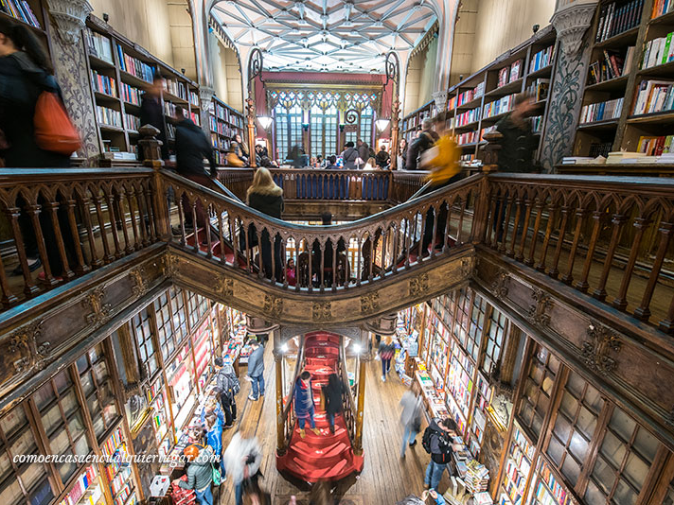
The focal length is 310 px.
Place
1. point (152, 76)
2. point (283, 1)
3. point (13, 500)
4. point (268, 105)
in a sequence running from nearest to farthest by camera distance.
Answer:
point (13, 500) → point (152, 76) → point (283, 1) → point (268, 105)

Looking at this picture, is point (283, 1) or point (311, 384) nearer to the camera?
point (311, 384)

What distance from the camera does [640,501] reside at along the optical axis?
2.05 meters

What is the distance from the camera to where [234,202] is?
2.89 meters

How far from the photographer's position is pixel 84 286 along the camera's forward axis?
2.04m

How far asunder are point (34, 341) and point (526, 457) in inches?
169

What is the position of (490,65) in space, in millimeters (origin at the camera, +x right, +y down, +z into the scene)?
(2756, -3356, 5658)

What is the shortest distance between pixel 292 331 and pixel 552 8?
6.00m

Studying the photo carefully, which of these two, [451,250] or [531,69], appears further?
[531,69]

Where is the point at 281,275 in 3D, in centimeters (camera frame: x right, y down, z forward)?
(-64, 27, 358)

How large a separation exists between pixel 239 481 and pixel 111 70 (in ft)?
19.2

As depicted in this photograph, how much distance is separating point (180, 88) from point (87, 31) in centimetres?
291

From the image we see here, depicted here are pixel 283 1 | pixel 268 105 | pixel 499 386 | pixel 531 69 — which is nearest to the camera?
pixel 499 386

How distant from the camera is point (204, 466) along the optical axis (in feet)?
12.1

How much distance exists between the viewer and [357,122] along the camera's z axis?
14.8m

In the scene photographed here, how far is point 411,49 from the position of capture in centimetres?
1088

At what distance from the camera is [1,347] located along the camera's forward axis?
1.53m

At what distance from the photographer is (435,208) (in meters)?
2.98

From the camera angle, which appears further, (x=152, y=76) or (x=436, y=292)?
(x=152, y=76)

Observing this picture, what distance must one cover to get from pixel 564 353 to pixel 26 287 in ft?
10.6

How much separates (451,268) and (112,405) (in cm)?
384

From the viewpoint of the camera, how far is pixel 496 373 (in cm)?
373

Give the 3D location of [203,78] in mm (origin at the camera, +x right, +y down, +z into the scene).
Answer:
(-3173, -4123, 7309)
